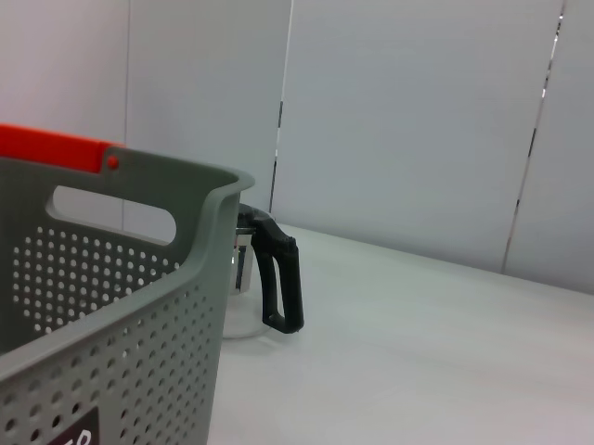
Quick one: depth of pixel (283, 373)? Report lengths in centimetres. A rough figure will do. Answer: 50 cm
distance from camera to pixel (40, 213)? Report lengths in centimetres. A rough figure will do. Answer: 43 cm
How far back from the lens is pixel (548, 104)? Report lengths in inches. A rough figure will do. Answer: 31 in
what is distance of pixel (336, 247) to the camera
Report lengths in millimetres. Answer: 876 mm
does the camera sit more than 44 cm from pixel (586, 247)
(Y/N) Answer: Y
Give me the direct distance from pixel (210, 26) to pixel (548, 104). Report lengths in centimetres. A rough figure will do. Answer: 47 cm
